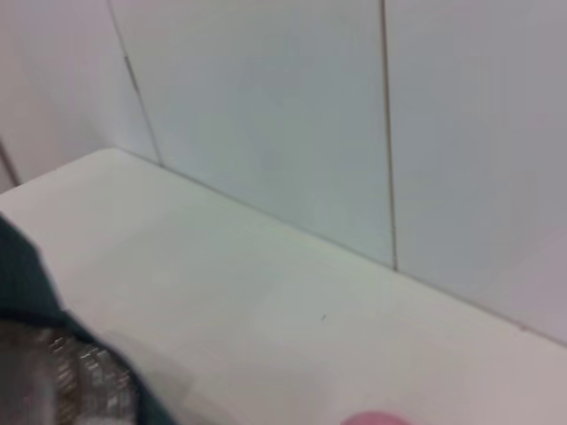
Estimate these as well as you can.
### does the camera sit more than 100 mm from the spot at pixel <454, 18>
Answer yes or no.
Yes

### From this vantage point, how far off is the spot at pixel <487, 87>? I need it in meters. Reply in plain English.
From the lens, the spot at pixel <487, 87> is about 0.319 m away.

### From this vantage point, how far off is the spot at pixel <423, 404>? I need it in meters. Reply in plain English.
The estimated depth of the spot at pixel <423, 404> from the camera is 0.364 m.

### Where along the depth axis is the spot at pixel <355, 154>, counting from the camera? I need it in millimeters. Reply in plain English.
The spot at pixel <355, 154> appears at a camera distance of 431 mm.

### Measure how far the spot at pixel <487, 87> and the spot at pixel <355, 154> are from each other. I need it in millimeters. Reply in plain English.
The spot at pixel <487, 87> and the spot at pixel <355, 154> sit about 131 mm from each other.

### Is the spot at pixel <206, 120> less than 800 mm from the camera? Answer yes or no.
Yes

